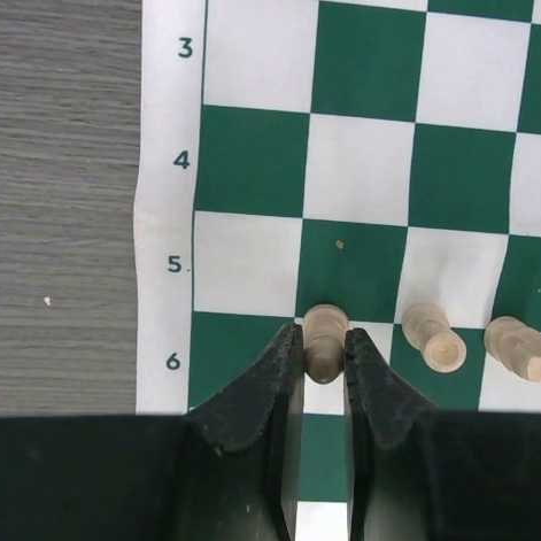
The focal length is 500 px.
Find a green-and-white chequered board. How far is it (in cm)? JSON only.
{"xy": [415, 178], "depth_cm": 17.6}
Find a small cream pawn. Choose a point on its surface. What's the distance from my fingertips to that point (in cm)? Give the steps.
Where the fingertips would meet: at (320, 338), depth: about 14.9 cm
Small cream pawn: at (427, 332), depth: about 16.4 cm
Ahead = object depth - fingertip depth = 16.4 - 14.9 = 1.5 cm
Right of the fingertips: about 3.5 cm
Down from the fingertips: about 0.0 cm
Distance = sqrt(ahead^2 + right^2 + down^2) = sqrt(1.5^2 + 3.5^2 + 0.0^2) = 3.8 cm
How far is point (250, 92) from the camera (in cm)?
16.9
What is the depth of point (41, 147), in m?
0.17
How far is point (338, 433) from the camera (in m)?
0.19
